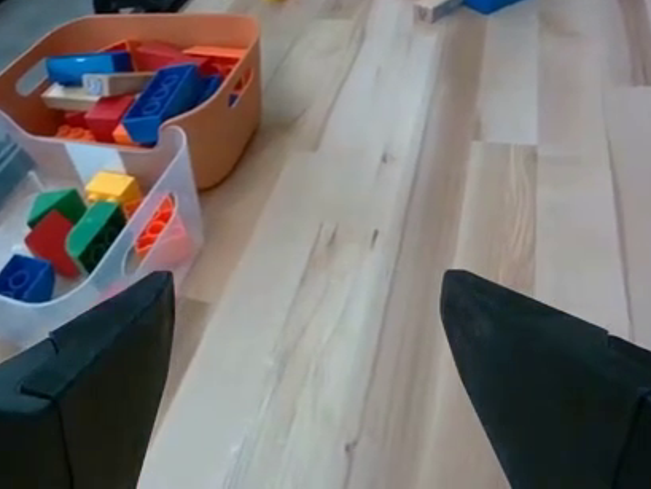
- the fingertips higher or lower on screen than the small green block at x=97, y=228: Lower.
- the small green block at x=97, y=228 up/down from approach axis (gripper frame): 7.1 centimetres down.
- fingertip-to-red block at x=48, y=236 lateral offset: 15.3 centimetres to the left.
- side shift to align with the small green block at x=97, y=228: 11.5 centimetres to the left.
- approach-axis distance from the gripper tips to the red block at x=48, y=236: 22.1 centimetres.
